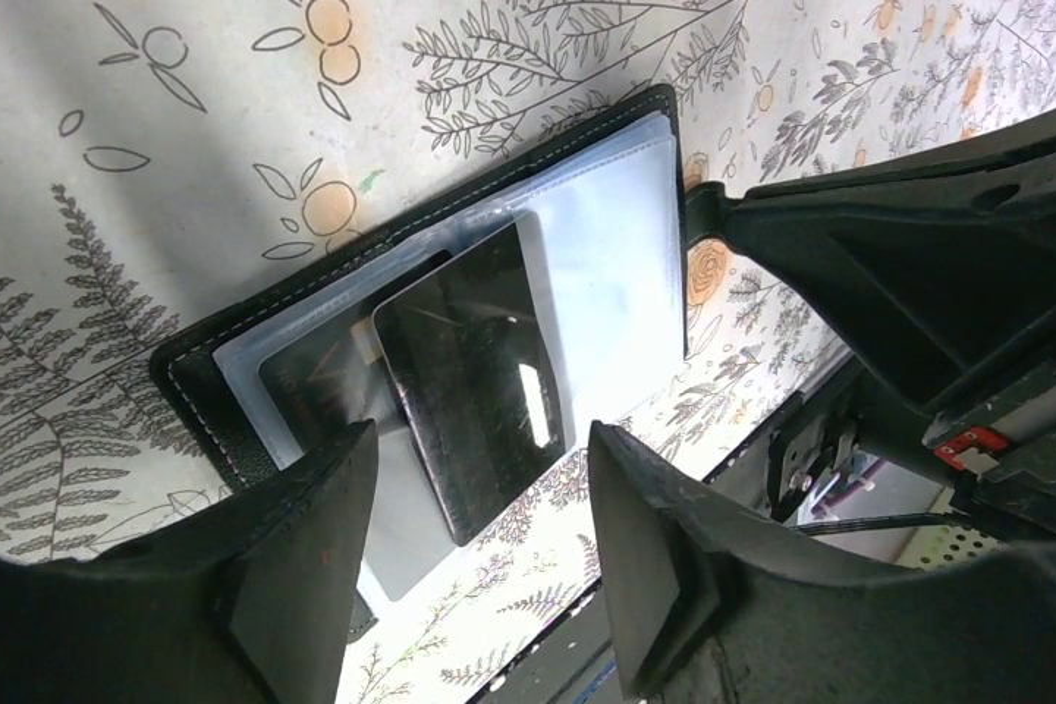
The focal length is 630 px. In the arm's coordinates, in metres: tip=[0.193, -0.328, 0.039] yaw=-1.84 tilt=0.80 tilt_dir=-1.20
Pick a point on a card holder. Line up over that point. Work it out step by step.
Card holder: pixel (189, 377)
Where the gripper would land: (436, 407)
Error right in the picture ≈ -0.054 m
Error up in the picture ≈ 0.022 m
Picture right, in the arm's axes = (cos(yaw), sin(yaw)) = (cos(-1.84), sin(-1.84)) = (-0.266, -0.964)
Picture up, in the arm's axes = (-sin(yaw), cos(yaw)) = (0.964, -0.266)
Move = error right * picture right + error up * picture up = -0.054 * (-0.266, -0.964) + 0.022 * (0.964, -0.266) = (0.036, 0.046) m
Goal = tip + move = (0.193, -0.328) + (0.036, 0.046) = (0.229, -0.282) m
Distance to move = sqrt(0.036^2 + 0.046^2) = 0.058 m
Lined up before the move (within 0.02 m)? 0.058 >= 0.02, so no
